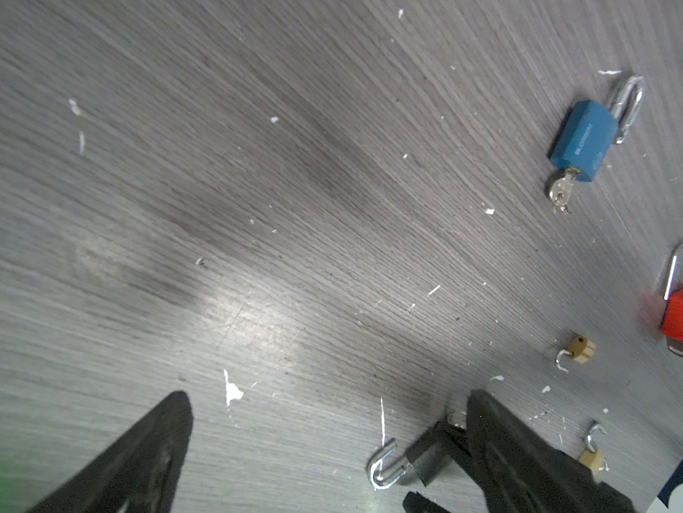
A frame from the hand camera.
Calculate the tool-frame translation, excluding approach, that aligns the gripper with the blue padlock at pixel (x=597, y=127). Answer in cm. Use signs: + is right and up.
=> [16.8, 6.9]
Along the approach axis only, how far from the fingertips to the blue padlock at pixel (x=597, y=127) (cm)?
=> 12.2
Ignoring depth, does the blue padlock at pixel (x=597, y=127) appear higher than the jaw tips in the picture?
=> yes
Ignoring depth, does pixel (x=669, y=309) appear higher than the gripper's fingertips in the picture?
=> yes
